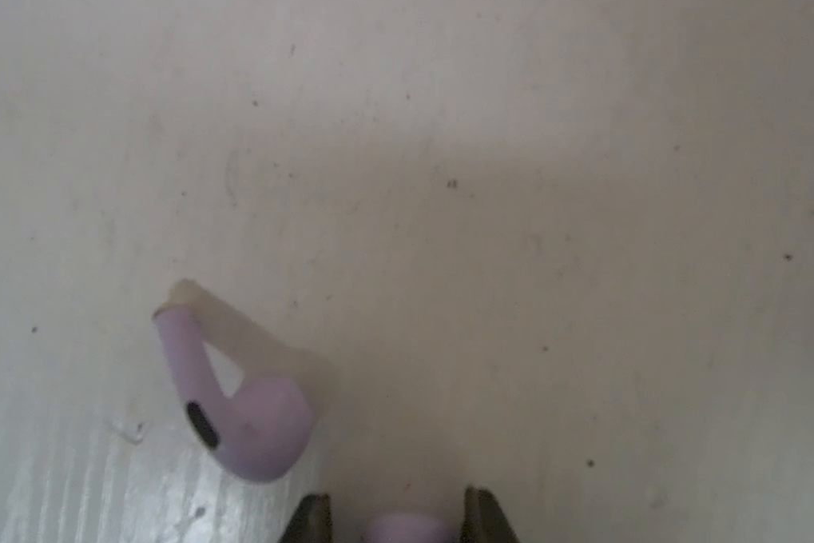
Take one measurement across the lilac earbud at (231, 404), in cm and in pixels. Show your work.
Real span ≈ 2.7 cm
Endpoints: (167, 361), (301, 452)
Apparent span = sqrt((301 - 167)^2 + (452 - 361)^2) = 162 px
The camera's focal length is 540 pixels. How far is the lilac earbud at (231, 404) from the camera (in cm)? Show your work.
Distance from the camera = focal length * real span / apparent span = 540 * 2.7 / 162 = 9.0 cm
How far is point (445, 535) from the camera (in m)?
0.099
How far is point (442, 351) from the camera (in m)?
0.098
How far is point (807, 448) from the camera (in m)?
0.099
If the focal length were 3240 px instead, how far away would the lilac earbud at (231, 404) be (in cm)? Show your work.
Distance from the camera = focal length * real span / apparent span = 3240 * 2.7 / 162 = 54.0 cm
